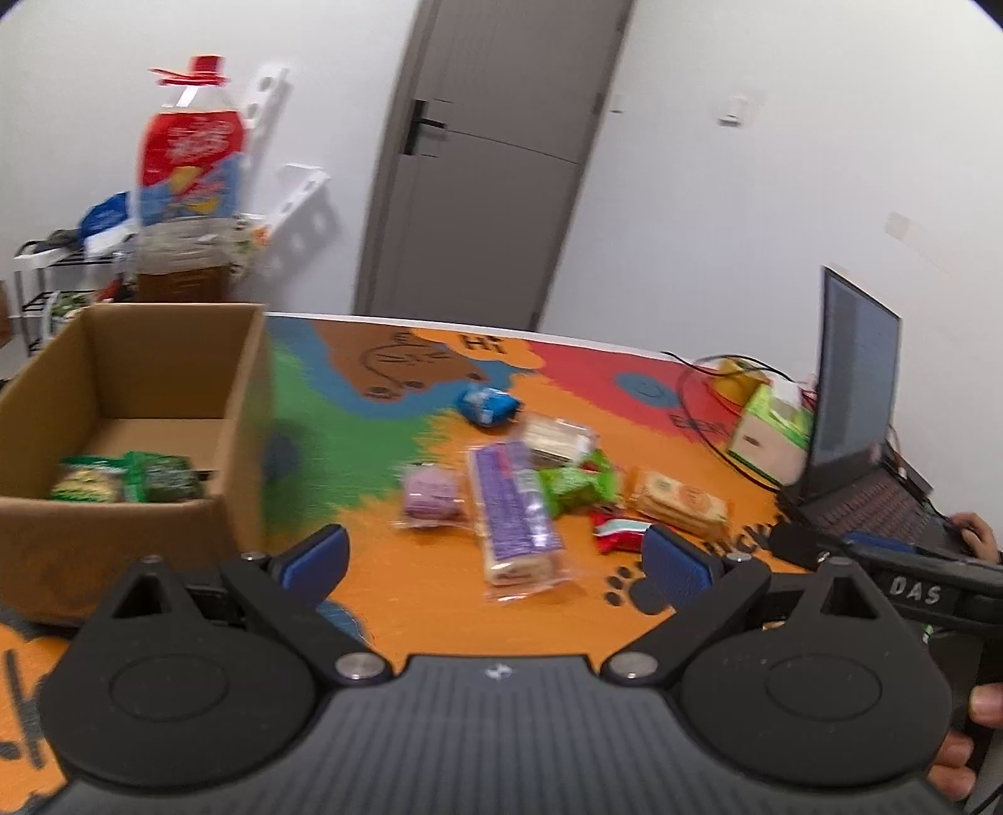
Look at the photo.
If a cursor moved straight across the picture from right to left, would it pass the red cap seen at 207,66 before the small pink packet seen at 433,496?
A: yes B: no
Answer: B: no
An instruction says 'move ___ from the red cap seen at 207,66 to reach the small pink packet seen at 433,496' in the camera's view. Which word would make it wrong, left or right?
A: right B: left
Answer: B: left
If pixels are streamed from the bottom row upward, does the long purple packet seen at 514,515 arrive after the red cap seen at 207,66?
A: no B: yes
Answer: A: no
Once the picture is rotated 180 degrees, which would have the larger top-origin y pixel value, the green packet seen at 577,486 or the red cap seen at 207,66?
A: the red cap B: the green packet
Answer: A: the red cap
